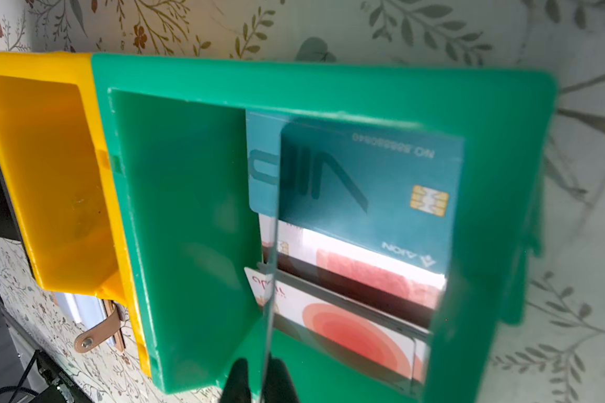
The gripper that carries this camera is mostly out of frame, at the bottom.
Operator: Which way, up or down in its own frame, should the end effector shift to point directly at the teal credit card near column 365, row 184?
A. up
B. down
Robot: A
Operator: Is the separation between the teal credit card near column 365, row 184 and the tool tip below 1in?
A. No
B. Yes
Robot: A
